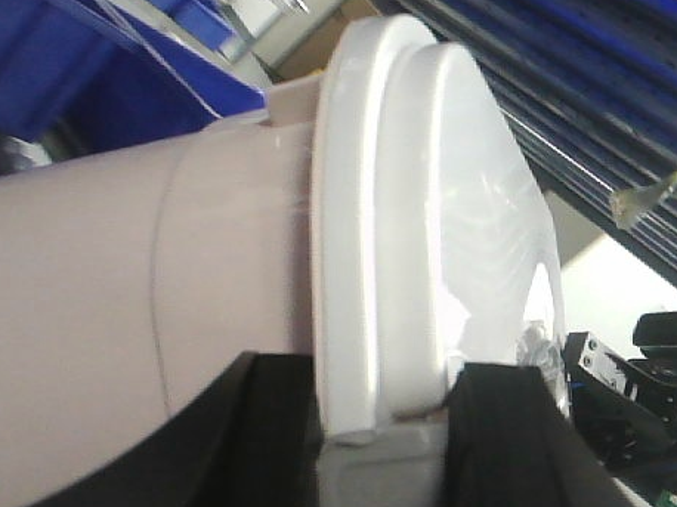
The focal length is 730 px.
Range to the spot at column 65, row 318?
16.3 cm
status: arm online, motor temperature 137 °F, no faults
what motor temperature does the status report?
the status reports a motor temperature of 137 °F.
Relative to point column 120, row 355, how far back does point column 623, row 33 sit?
62.1 cm
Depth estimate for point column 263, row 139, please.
14.7 cm
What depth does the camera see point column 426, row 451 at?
10.2 cm
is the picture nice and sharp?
not really, it's fairly soft and blurry, especially in the background at the upper left.
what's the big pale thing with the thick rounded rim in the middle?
it looks like a smooth, whitish, rounded object with a thick raised rim, but i can't tell exactly what it is.
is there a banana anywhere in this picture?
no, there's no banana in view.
